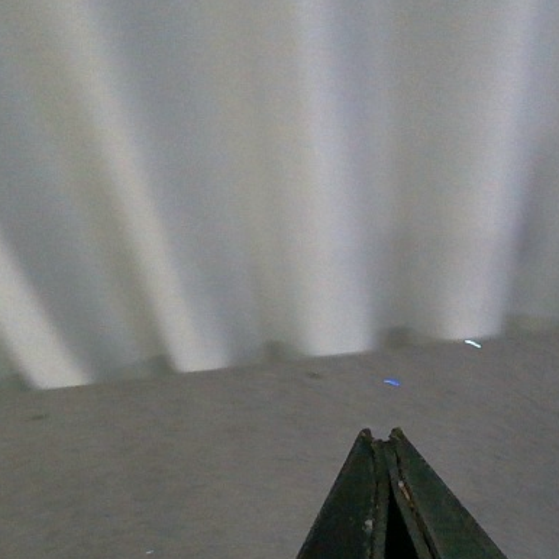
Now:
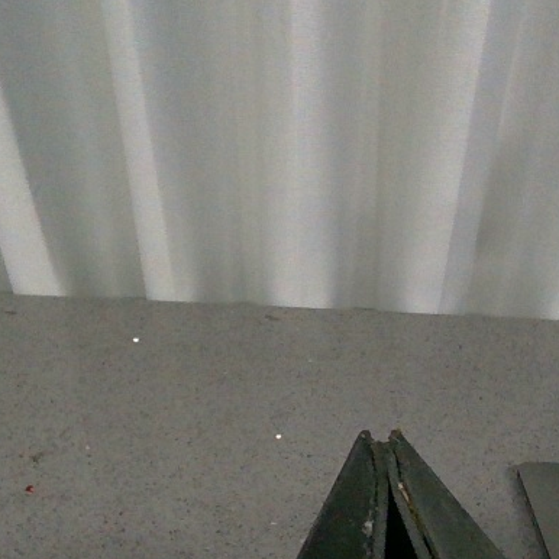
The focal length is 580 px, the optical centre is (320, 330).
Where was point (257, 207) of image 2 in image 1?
[279, 265]
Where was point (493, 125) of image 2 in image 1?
[529, 146]
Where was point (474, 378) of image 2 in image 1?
[539, 419]
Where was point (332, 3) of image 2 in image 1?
[343, 49]
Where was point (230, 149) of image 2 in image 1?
[243, 211]
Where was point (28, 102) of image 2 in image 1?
[11, 201]
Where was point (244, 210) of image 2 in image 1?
[265, 268]
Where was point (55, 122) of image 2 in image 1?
[45, 214]
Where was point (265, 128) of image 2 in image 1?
[281, 188]
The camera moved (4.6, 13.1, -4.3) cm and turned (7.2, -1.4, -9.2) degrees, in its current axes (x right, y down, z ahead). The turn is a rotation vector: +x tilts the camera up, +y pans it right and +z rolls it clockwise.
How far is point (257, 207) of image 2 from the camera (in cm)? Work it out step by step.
Same point in image 1: (279, 265)
Lens distortion: small
With the camera's turn undone = (279, 265) rotated by (-7.2, 1.4, 9.2) degrees = (298, 333)
Shift in y = 333 − 207 = 126 px
Pixels from centre = 333 − 330 = 3 px
Depth = (focal length × move down − pixels from centre × move ahead) ÷ shift = (580 × 13.1 − 3 × (-4.3)) ÷ 126 = (7598 − (-12.9)) ÷ 126 = 7610.9 ÷ 126 = 60.4 cm
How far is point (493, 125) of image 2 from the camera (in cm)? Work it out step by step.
Same point in image 1: (529, 146)
Lens distortion: small
With the camera's turn undone = (529, 146) rotated by (-7.2, 1.4, 9.2) degrees = (560, 258)
Shift in y = 258 − 125 = 133 px
Pixels from centre = 258 − 330 = -72 px
Depth = (focal length × move down − pixels from centre × move ahead) ÷ shift = (580 × 13.1 − (-72) × (-4.3)) ÷ 133 = (7598 − 309.6) ÷ 133 = 7288.4 ÷ 133 = 54.8 cm
